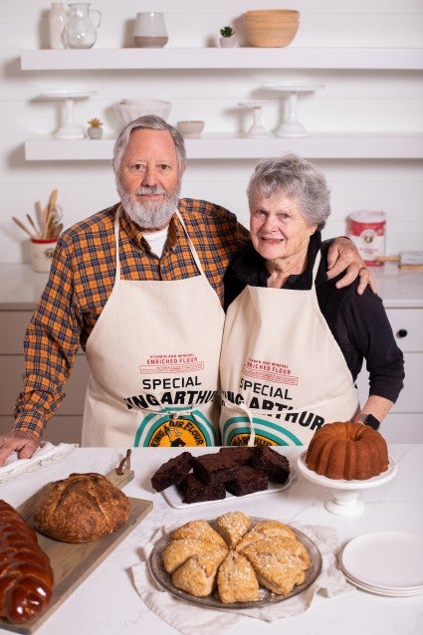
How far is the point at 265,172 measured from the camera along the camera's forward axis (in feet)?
7.06

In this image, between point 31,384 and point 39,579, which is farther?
point 31,384

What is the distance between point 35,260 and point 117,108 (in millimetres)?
717

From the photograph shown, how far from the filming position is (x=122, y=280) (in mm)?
2250

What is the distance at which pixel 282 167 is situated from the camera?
2.15 m

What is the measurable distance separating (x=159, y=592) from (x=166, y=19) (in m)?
2.79

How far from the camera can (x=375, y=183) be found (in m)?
3.82

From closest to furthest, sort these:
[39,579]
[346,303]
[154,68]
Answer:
[39,579]
[346,303]
[154,68]

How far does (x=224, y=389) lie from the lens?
227 cm

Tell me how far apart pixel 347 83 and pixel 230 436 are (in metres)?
2.01

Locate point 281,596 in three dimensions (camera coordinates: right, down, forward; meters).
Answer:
(0.11, 0.43, 1.34)

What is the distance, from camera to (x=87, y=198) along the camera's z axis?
150 inches

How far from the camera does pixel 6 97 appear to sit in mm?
3713

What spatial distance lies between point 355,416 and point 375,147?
1.66 metres

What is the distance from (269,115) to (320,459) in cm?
241

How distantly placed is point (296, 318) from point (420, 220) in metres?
1.88

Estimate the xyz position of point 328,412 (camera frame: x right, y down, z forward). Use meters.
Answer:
(0.29, 0.24, 2.19)

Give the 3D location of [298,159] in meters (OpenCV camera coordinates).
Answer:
(0.22, -0.39, 2.18)

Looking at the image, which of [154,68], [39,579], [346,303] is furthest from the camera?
[154,68]

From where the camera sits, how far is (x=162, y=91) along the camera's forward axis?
12.1 feet

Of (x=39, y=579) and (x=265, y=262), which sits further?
(x=265, y=262)

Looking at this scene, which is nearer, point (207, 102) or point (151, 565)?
point (151, 565)

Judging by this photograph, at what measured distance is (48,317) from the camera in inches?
88.5
